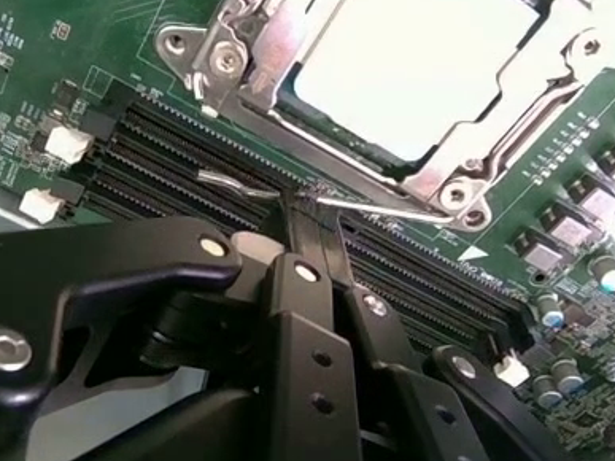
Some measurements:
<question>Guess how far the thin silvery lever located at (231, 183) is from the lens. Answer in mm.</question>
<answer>171 mm</answer>
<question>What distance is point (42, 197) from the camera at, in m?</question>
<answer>0.155 m</answer>
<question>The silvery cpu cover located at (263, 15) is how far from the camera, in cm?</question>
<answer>14.4 cm</answer>
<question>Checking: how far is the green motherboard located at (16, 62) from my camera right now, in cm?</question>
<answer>15.4 cm</answer>
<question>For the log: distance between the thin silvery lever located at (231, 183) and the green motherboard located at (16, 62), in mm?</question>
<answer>62 mm</answer>
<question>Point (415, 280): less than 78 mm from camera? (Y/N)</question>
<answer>N</answer>
